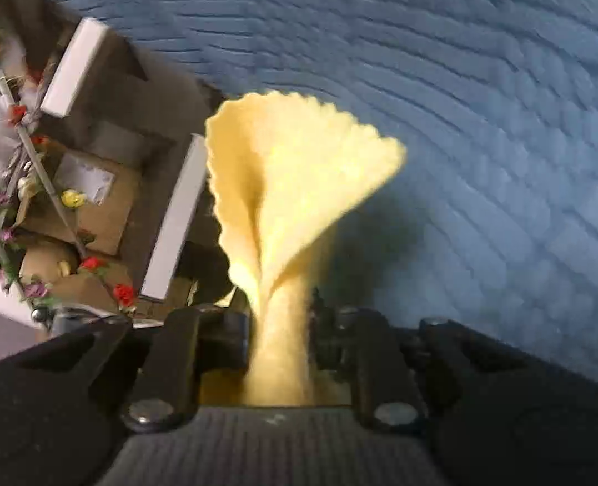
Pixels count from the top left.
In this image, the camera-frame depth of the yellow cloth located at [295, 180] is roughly 4.8 inches.
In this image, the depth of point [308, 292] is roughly 4.4 inches.
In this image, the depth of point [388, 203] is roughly 7.6 inches.
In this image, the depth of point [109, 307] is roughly 21.6 inches.
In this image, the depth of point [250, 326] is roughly 4.0 inches.
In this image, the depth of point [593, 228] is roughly 4.2 inches.
